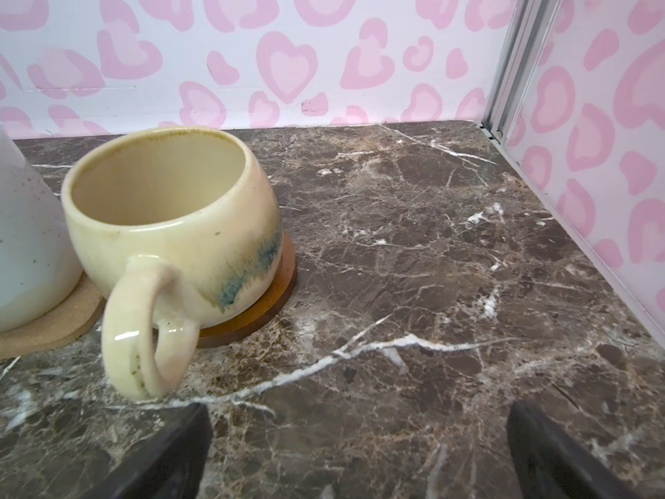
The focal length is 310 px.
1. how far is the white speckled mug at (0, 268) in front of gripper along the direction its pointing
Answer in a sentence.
The forward offset of the white speckled mug at (0, 268) from the gripper's fingertips along the gripper's axis is 8.2 cm.
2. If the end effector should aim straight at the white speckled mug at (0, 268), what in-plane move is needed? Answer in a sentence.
The planar move that aligns the end effector with the white speckled mug at (0, 268) is 18.9 cm left and 0.2 cm up.
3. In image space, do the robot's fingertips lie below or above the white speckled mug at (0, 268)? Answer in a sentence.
The robot's fingertips appear below the white speckled mug at (0, 268) in the image.
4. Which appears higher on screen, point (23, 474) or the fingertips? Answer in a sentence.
In the 2D image, the fingertips appear higher than point (23, 474).
